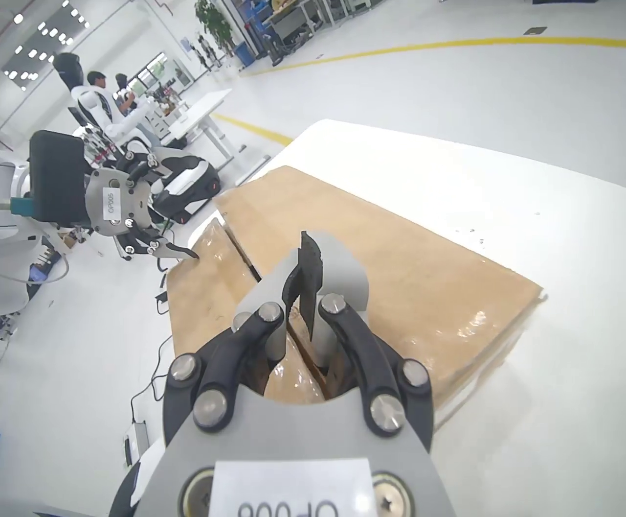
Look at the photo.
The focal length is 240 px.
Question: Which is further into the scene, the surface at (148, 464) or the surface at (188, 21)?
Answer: The surface at (188, 21)

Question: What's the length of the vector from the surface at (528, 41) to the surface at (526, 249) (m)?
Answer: 2.10 m

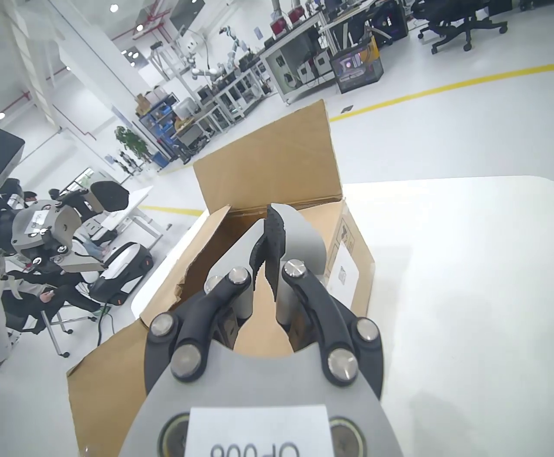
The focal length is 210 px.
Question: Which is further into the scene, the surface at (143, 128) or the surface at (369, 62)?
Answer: The surface at (143, 128)

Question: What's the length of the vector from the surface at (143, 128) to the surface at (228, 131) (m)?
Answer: 2.02 m

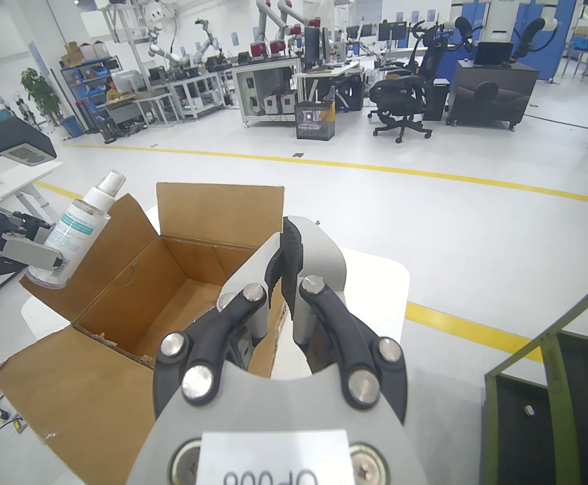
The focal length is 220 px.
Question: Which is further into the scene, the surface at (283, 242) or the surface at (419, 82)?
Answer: The surface at (419, 82)

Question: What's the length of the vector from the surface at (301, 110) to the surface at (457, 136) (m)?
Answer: 1.93 m

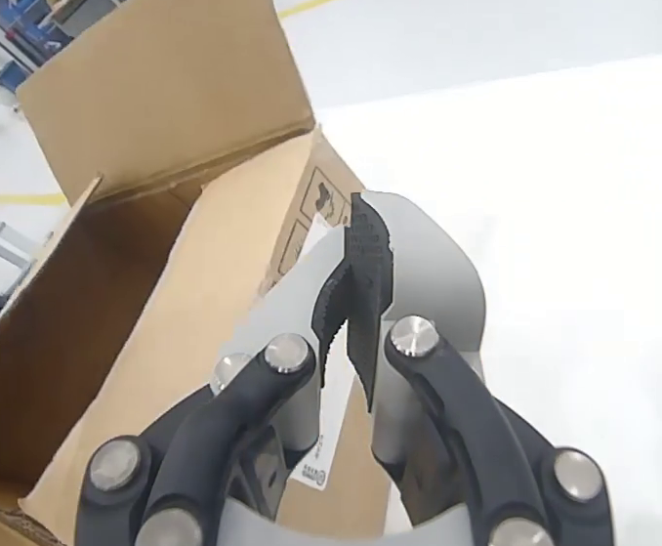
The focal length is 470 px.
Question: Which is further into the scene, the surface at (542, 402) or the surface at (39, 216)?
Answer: The surface at (39, 216)

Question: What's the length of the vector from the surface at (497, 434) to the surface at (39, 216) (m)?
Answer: 3.46 m

